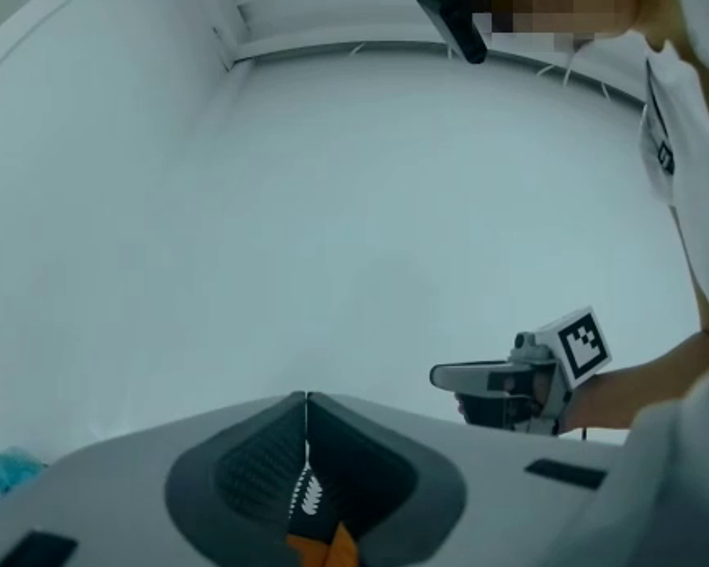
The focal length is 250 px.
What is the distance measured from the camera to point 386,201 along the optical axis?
3.066 ft

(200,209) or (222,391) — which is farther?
(200,209)

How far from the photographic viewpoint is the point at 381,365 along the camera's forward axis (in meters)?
0.791

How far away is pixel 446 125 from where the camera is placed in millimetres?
1014

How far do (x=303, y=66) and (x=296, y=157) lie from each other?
2.668 ft

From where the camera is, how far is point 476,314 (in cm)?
81.9

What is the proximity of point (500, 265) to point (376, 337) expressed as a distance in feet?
1.671

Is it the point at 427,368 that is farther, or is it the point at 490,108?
the point at 490,108

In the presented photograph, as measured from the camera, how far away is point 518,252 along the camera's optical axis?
2.820 feet

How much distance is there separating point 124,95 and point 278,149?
756 mm

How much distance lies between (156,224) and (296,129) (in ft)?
2.759

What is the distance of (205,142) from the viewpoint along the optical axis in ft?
3.370

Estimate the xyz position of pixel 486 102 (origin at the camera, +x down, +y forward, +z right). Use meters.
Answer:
(-0.889, 1.041, 0.707)

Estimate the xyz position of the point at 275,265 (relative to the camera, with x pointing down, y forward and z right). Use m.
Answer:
(-0.067, 0.886, -0.294)

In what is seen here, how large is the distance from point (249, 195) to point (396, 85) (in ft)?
3.157

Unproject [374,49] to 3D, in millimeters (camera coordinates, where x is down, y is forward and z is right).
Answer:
(-1432, 1187, 200)

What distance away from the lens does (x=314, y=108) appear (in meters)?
1.085

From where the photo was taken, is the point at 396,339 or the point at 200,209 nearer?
the point at 396,339

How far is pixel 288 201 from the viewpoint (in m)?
0.951

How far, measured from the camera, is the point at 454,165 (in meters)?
0.959

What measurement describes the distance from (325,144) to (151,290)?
1.043 metres
